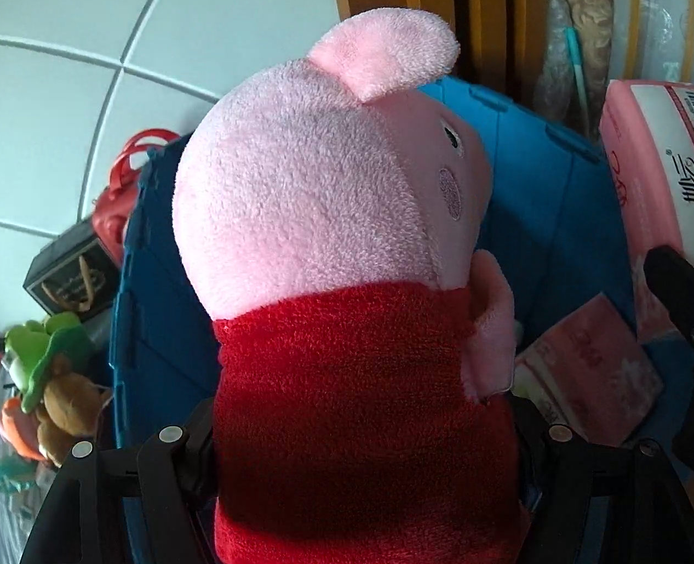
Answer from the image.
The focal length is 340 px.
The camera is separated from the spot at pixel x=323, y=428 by six centimetres.
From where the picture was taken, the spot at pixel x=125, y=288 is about twenty centimetres away.
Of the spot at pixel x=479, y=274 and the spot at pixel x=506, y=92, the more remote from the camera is the spot at pixel x=506, y=92.
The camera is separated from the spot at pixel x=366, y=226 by seven centimetres.
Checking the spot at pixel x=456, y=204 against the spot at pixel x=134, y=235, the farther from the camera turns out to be the spot at pixel x=134, y=235.
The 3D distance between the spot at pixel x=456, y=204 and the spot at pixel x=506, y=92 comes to eighty-three centimetres.
